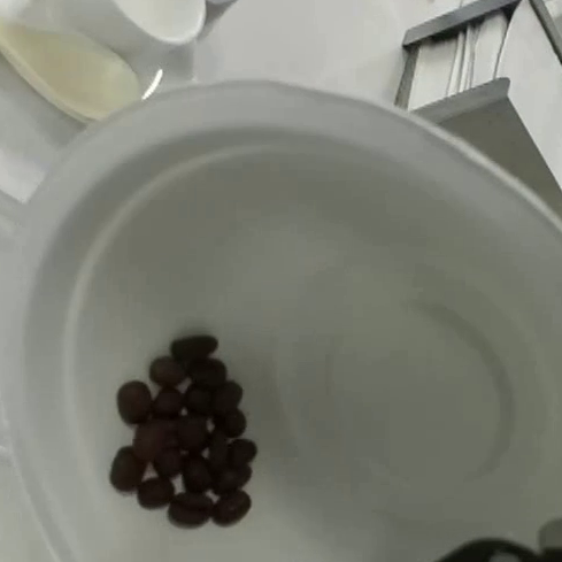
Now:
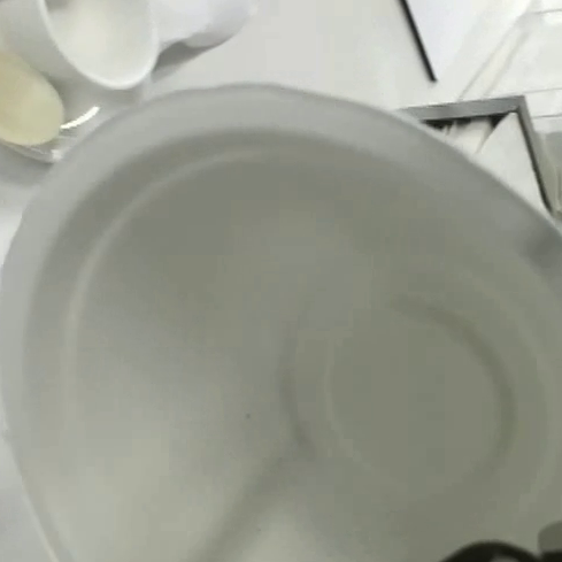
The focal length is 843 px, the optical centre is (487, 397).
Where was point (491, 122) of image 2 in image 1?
[505, 14]
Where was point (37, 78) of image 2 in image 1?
[107, 53]
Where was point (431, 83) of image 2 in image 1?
out of view
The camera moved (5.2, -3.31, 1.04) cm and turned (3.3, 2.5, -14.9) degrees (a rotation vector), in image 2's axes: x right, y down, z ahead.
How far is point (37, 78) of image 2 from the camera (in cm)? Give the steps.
Match in image 1: (107, 53)
Lens distortion: small
With the camera's turn undone = (107, 53) rotated by (-3.3, -2.5, 14.9) degrees = (168, 13)
Disparity in x = 168 - 37 = 131 px
Pixels from centre = 168 - 487 = -319 px
Depth = (focal length × move right - pixels from centre × move ahead) / disparity = (843 × 5.2 - (-319) × 1.04) / 131 = (4383.6 - (-331.76)) / 131 = 4715.36 / 131 = 36.0 cm
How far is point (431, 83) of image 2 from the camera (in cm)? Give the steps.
Match in image 1: out of view, so can't triangulate
Depth by eye ≈ 74.2 cm
